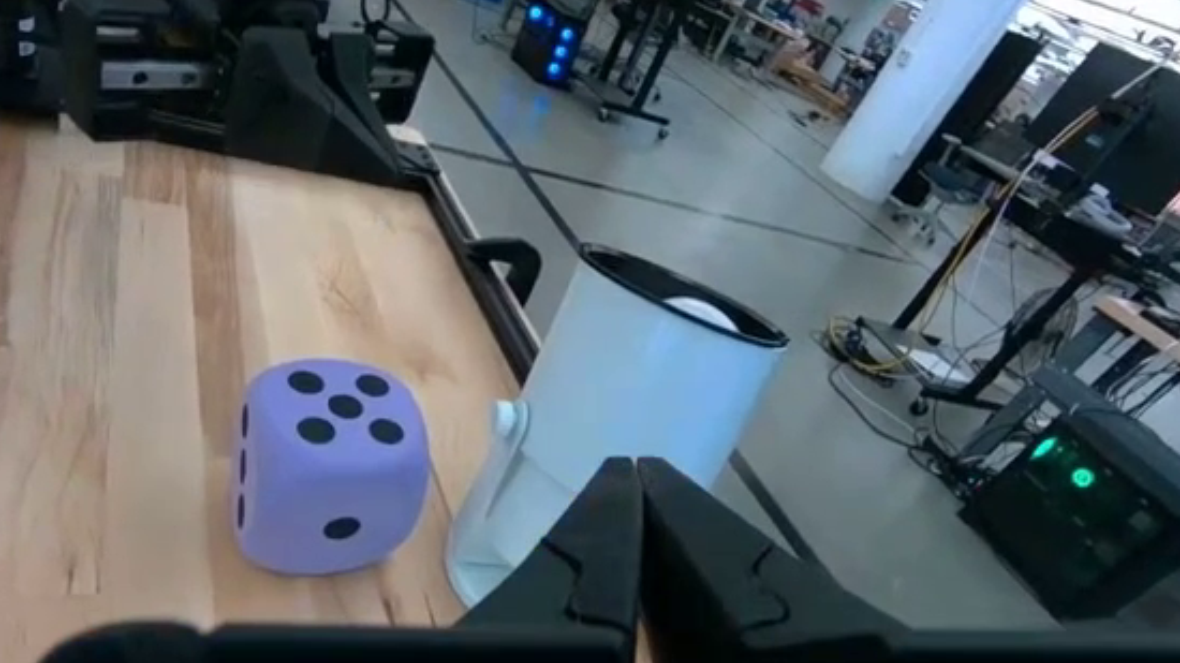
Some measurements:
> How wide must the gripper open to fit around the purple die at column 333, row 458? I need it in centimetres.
~8.8cm
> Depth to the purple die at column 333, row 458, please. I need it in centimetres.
~30.9cm
